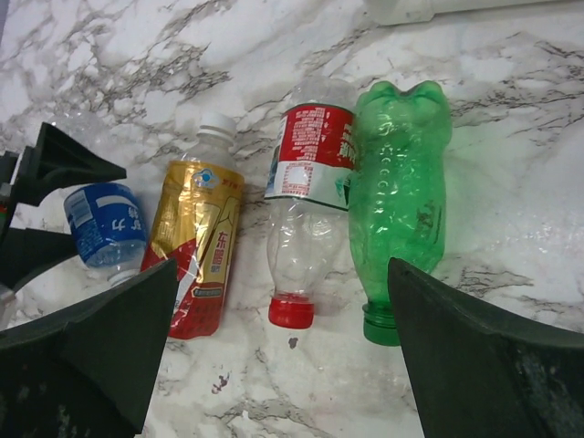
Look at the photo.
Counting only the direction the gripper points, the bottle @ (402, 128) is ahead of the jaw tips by 8.9 cm.
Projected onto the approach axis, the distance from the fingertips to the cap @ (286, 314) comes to 2.8 cm.
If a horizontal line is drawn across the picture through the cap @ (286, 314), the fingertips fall above it.
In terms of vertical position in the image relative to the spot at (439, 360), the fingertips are further up.
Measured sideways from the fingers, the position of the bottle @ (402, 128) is 6.8 cm to the right.
